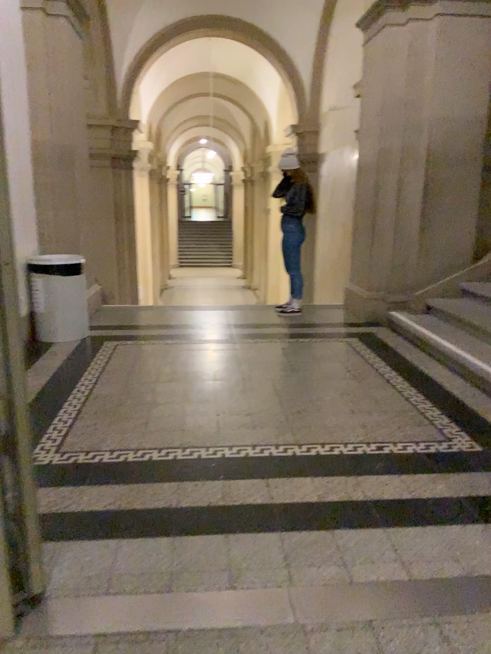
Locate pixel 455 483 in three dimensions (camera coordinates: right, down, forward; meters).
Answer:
(0.93, 0.72, 2.39)

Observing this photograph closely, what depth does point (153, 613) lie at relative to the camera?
5.38 feet

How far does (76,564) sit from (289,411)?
5.30ft

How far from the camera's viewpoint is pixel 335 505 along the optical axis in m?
2.22

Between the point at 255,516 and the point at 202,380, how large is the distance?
164 cm

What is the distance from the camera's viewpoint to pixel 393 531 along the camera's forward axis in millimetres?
2053

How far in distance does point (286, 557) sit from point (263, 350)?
2.65 meters

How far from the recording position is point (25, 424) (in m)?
1.76

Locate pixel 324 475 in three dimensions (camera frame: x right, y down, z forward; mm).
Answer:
(367, 711, 2469)

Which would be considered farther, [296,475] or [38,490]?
[296,475]

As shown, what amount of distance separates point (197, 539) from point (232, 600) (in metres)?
0.34

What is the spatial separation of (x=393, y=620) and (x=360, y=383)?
2.17 metres

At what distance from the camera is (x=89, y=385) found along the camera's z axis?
3598mm

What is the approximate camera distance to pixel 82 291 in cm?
481

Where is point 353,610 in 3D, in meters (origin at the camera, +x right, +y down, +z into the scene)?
(0.33, 0.89, 1.66)

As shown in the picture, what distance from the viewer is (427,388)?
359 cm

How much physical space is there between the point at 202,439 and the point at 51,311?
8.07 ft

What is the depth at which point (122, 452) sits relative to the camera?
8.75ft

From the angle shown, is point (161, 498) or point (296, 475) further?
point (296, 475)

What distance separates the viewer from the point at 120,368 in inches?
157
